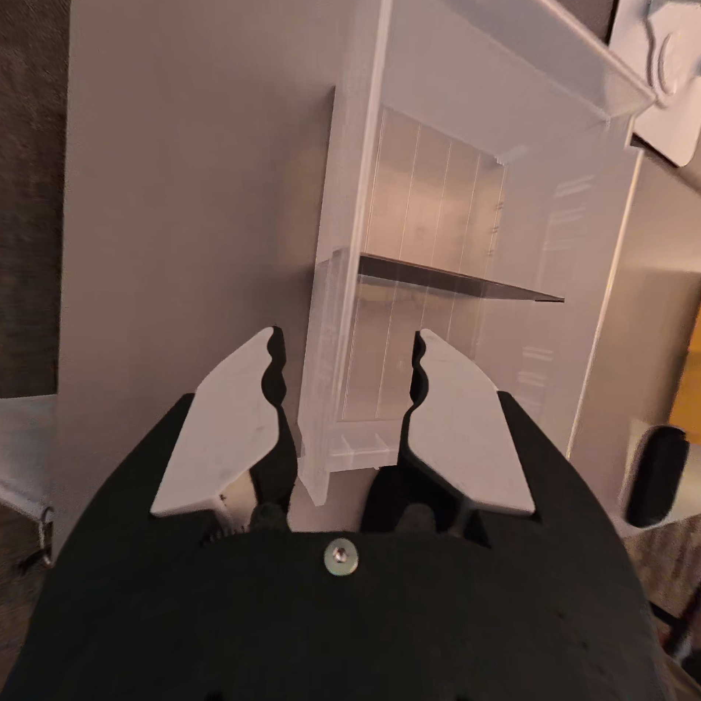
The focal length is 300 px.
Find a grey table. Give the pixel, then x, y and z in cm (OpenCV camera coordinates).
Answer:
(188, 189), at (-10.6, -10.5, 19.3)

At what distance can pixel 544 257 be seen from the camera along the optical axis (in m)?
0.261

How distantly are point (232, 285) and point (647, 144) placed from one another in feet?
1.757

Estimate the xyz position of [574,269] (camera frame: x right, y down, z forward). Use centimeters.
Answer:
(18.1, -6.6, 24.0)

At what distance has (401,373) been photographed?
28.4cm

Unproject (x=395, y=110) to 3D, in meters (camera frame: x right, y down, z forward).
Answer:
(0.036, -0.194, 0.240)

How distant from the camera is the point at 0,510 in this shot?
755 millimetres

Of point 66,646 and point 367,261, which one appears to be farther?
point 367,261

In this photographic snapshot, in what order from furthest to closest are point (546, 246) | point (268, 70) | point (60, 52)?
point (60, 52) → point (546, 246) → point (268, 70)

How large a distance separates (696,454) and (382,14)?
36.13 inches

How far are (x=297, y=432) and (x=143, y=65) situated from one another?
264mm

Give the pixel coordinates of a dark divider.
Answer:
(455, 284)

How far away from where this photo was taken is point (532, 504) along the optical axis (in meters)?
0.061

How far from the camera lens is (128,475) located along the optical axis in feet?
0.220

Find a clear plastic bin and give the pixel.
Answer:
(341, 265)

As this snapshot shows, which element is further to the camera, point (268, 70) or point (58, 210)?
point (58, 210)

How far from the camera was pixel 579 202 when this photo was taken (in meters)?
0.240

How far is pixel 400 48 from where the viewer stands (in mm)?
188

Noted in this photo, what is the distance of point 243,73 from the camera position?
19.5 cm

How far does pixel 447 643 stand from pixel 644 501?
0.713m
